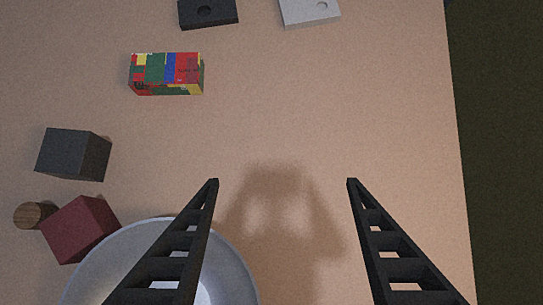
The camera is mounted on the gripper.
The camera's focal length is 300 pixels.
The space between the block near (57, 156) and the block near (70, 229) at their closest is 2.0 centimeters.
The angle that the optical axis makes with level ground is 75 degrees.
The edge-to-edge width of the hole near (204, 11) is 1.8 centimeters.
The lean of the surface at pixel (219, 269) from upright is 56 degrees.
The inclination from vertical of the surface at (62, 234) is 90 degrees.
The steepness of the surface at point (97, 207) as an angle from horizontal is 90 degrees.
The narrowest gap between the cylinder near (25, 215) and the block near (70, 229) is 1.2 centimeters.
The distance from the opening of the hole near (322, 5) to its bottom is 0.4 centimeters.
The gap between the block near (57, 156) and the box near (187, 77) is 6.4 centimeters.
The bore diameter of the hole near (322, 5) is 1.4 centimeters.
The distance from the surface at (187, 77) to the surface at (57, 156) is 15.3 centimeters.
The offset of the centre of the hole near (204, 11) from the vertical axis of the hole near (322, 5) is 14.9 centimeters.
